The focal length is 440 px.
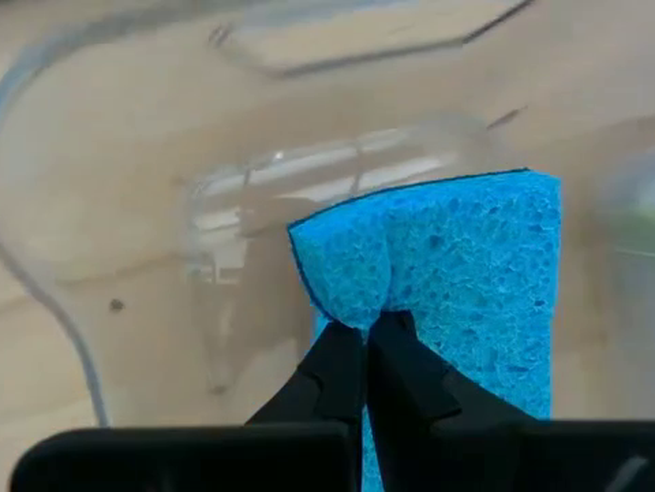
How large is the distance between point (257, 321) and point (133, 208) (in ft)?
0.226

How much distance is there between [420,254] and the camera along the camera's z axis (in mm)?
104

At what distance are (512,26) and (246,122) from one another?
12.2cm

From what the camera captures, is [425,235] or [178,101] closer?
[425,235]

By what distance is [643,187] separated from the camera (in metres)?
0.203

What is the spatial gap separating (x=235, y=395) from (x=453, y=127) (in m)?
0.147

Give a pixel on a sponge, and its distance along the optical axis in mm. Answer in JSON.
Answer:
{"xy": [460, 279], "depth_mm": 107}

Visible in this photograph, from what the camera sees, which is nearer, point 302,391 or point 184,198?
point 302,391

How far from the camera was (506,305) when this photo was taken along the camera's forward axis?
0.366 ft

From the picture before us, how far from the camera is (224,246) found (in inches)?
7.16

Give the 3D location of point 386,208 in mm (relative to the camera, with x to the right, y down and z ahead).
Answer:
(14, -9, 102)

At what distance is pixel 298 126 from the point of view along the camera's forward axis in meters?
0.184

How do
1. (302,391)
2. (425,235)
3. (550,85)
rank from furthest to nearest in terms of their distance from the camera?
1. (550,85)
2. (425,235)
3. (302,391)

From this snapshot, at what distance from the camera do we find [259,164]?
0.182m

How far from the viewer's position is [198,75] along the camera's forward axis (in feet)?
0.585

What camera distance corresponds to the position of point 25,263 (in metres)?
0.172

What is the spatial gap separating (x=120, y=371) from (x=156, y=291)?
0.036m

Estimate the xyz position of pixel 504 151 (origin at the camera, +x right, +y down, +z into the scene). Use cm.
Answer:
(7.7, -4.1, 19.4)
